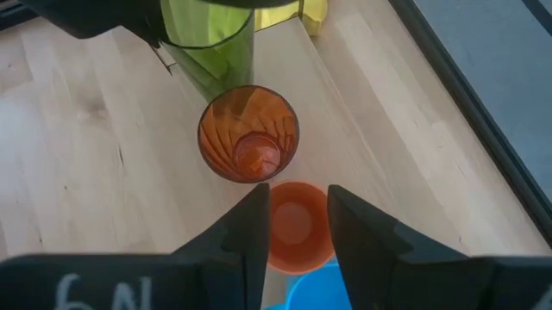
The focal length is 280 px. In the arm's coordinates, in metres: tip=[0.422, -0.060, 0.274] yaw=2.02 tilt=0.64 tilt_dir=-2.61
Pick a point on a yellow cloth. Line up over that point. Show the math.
Yellow cloth: at (269, 16)
Where the gripper would land: (295, 224)
Offset right in the picture ≈ -0.033 m
Offset up in the picture ≈ 0.296 m
Picture right, in the arm's axes = (cos(yaw), sin(yaw)) = (cos(2.02), sin(2.02)) = (-0.434, 0.901)
Picture up, in the arm's axes = (-sin(yaw), cos(yaw)) = (-0.901, -0.434)
Move = offset right × picture right + offset up × picture up = -0.033 × (-0.434, 0.901) + 0.296 × (-0.901, -0.434) = (-0.252, -0.158) m
Goal = tip + move = (0.422, -0.060) + (-0.252, -0.158) = (0.170, -0.218) m
Distance to move = √((-0.252)² + (-0.158)²) = 0.297 m
Lined up already (within 0.02 m)? 0.297 ≥ 0.02, so no
